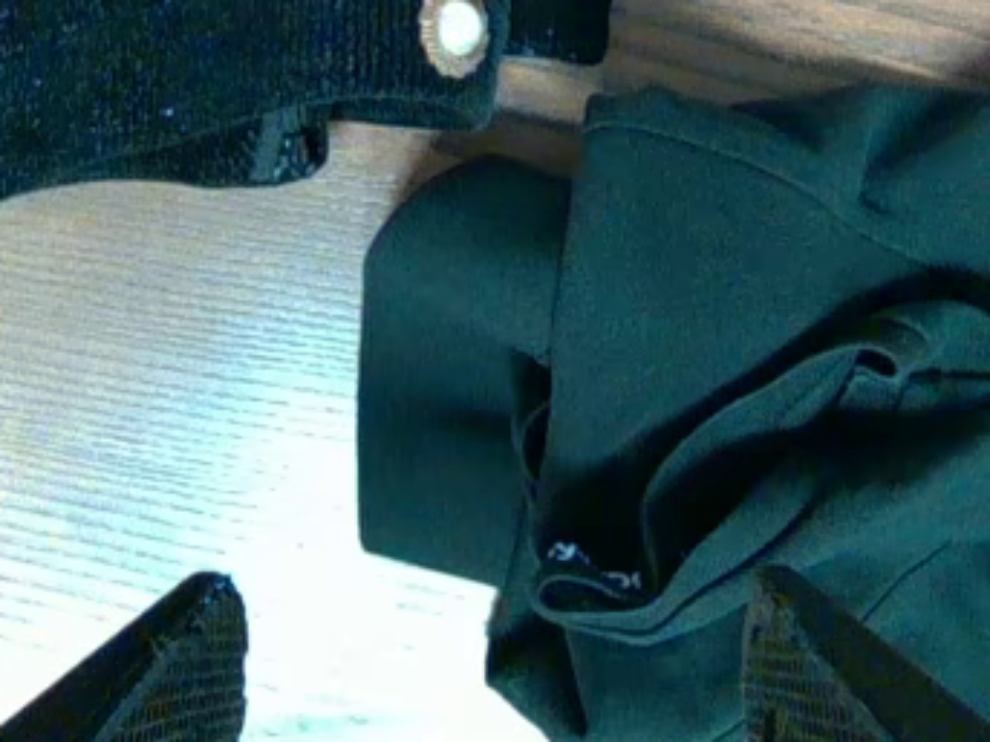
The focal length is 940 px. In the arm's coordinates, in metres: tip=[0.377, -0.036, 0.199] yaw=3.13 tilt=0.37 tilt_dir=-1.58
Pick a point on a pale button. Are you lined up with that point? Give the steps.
Pale button: pixel (457, 27)
Spot straight below the gripper: (468, 347)
Error right in the picture ≈ -0.003 m
Error up in the picture ≈ 0.084 m
Picture right, in the arm's axes = (cos(yaw), sin(yaw)) = (cos(3.13), sin(3.13)) = (-1.000, 0.012)
Picture up, in the arm's axes = (-sin(yaw), cos(yaw)) = (-0.012, -1.000)
Move = error right × picture right + error up × picture up = -0.003 × (-1.000, 0.012) + 0.084 × (-0.012, -1.000) = (0.002, -0.084) m
Target = tip + move = (0.377, -0.036) + (0.002, -0.084) = (0.379, -0.120) m
Distance to move = √(0.002² + (-0.084)²) = 0.084 m
Lined up (within 0.02 m)? 0.084 ≥ 0.02, so no
